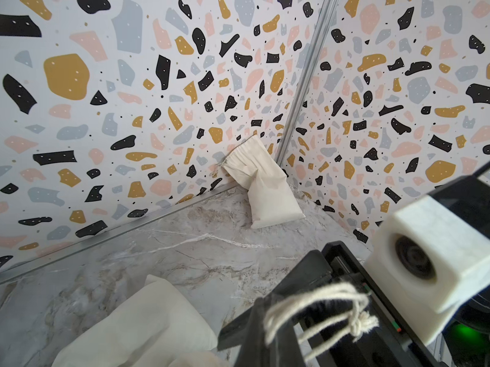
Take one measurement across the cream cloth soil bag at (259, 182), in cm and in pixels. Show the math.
True span ~ 27.6 cm
Opposite edges: (241, 144), (279, 223)
Span in pixels = sqrt((279 - 241)**2 + (223 - 144)**2) = 88 px
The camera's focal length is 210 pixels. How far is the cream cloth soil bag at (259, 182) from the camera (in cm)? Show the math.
Depth = focal length * true span / span in pixels = 210 * 27.6 / 88 = 65.9 cm
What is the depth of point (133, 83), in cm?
38.5
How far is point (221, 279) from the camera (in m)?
0.49
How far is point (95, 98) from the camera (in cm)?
35.8
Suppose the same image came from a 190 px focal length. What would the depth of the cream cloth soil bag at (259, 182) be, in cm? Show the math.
Depth = focal length * true span / span in pixels = 190 * 27.6 / 88 = 59.6 cm
